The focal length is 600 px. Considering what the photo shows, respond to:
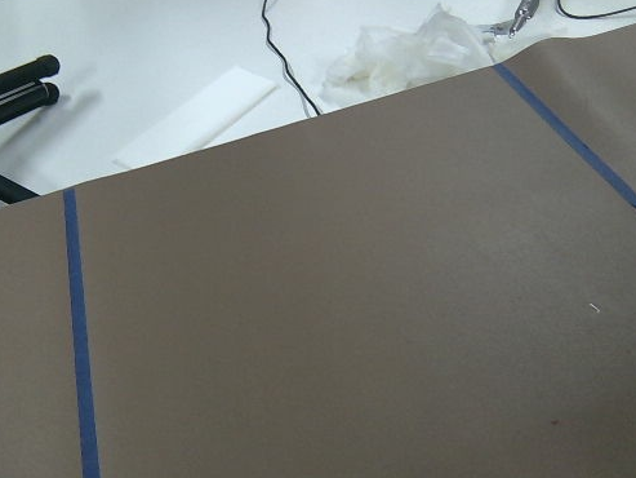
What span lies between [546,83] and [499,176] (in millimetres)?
125

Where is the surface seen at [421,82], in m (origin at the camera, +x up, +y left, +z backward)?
(0.173, -0.114, -0.676)

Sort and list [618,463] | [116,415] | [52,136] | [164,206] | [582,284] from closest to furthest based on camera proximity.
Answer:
[618,463], [116,415], [582,284], [164,206], [52,136]

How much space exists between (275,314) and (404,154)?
0.182 metres

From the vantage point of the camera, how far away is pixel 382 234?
444mm

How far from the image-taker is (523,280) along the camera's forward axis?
40.7 centimetres

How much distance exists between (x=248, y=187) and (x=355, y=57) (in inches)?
11.46

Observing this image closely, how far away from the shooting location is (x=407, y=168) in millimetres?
486

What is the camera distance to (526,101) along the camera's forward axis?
0.527 meters

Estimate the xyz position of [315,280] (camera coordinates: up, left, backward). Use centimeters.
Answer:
(-2.9, 0.2, -42.0)

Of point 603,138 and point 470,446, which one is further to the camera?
point 603,138

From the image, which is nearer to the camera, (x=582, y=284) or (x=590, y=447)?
(x=590, y=447)

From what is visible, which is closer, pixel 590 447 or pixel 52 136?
pixel 590 447

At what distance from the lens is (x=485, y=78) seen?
0.553 meters

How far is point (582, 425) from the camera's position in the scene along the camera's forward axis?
13.40 inches

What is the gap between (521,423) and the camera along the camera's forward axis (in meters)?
0.344

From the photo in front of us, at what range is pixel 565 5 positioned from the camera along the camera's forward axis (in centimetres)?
80.8

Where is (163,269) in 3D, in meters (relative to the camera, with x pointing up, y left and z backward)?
(-0.022, 0.115, -0.438)

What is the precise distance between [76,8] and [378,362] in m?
0.838

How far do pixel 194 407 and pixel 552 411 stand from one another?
21.1cm

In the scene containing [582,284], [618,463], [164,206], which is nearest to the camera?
[618,463]

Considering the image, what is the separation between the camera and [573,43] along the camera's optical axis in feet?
1.877

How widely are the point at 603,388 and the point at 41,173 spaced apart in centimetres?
61.1
